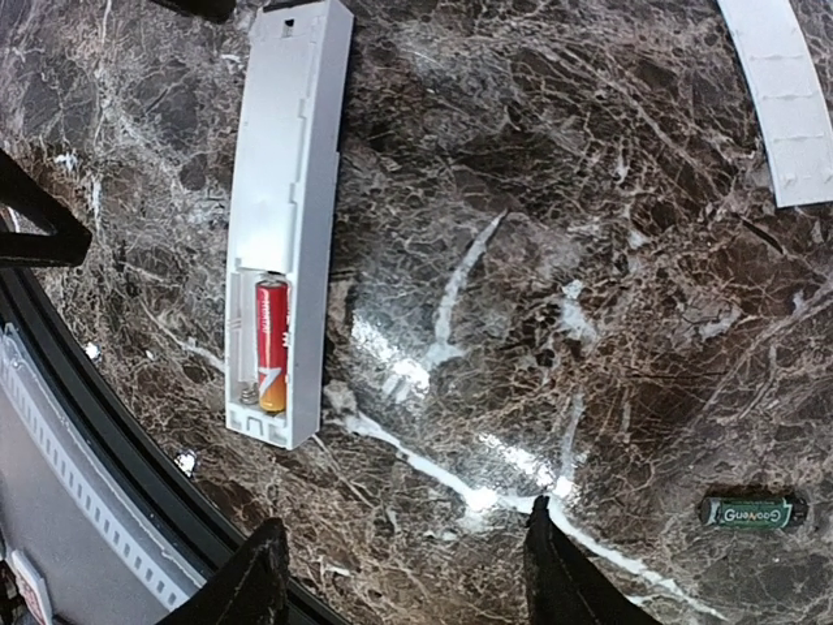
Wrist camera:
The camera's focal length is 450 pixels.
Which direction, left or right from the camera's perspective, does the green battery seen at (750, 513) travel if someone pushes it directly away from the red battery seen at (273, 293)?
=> right
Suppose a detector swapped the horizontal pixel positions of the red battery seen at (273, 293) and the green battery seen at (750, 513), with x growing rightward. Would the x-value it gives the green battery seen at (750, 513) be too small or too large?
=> too small
